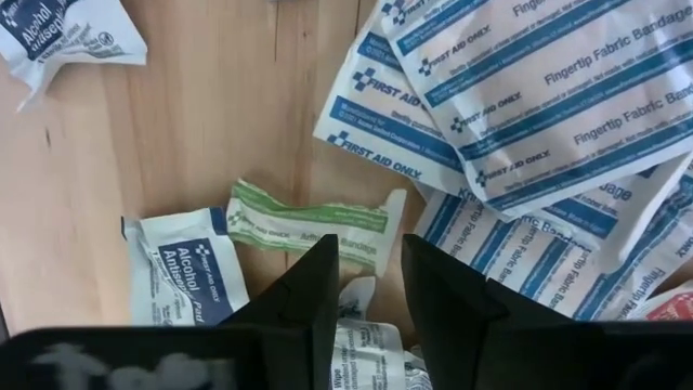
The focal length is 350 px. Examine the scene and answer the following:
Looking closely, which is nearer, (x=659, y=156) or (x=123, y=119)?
(x=659, y=156)

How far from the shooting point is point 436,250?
9.4cm

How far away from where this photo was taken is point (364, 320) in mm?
121

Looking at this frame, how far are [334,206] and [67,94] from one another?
0.10 meters

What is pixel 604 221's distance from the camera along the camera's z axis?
90mm

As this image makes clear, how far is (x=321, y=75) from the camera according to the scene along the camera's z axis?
10.1cm

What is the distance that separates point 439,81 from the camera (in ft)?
0.29

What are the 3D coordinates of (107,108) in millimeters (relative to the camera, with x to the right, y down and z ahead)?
(-80, -28, 117)

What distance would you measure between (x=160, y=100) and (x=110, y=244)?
6.2 centimetres

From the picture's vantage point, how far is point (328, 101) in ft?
0.32

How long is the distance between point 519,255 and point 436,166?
0.113ft

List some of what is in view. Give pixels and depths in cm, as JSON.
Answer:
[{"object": "greenish packet", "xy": [309, 221], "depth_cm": 11.5}]

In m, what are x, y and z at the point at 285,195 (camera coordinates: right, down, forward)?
(-0.020, 0.001, 0.115)

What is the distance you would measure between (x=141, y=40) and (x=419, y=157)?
3.53 inches

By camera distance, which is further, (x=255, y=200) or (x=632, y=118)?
(x=255, y=200)

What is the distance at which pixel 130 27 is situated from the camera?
4.08 inches

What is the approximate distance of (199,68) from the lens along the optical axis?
0.352 ft

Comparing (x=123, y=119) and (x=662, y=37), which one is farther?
(x=123, y=119)
